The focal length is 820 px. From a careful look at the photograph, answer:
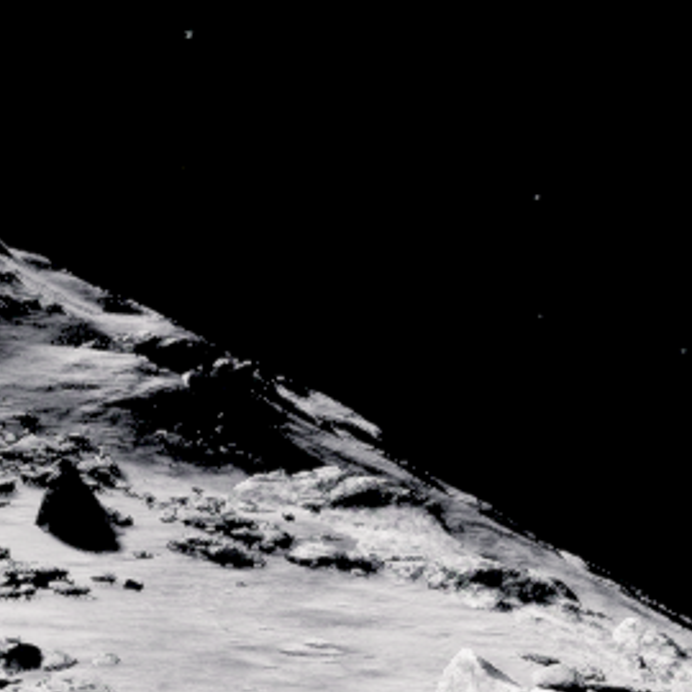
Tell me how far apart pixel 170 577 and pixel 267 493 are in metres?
15.5

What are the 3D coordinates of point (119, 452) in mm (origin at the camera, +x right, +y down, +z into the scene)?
(-11409, 5374, 39858)

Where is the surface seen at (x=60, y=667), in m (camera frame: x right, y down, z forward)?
(-5.17, 5.79, 14.37)

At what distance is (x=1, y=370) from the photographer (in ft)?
153

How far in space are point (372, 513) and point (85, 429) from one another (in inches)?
606

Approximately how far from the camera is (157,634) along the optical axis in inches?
705

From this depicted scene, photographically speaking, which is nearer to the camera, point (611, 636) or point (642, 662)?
point (642, 662)

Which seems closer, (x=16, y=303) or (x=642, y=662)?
(x=642, y=662)

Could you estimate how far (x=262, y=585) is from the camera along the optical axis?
25.0m

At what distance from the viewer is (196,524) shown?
30.4m

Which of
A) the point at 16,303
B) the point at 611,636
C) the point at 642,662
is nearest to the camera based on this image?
the point at 642,662

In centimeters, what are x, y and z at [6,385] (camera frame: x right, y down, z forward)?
(-1919, 235, 4436)

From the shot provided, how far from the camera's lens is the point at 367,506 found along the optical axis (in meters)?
39.5

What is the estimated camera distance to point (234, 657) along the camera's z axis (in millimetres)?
17498

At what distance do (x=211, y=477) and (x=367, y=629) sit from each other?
19382mm

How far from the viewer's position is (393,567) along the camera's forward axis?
3035 centimetres

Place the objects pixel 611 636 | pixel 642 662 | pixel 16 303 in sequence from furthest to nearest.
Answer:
pixel 16 303
pixel 611 636
pixel 642 662

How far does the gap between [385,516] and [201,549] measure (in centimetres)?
1348

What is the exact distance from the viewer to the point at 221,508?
32934 mm

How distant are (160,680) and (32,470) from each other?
21.4m

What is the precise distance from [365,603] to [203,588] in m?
5.06

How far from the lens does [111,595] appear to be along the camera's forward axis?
68.5ft
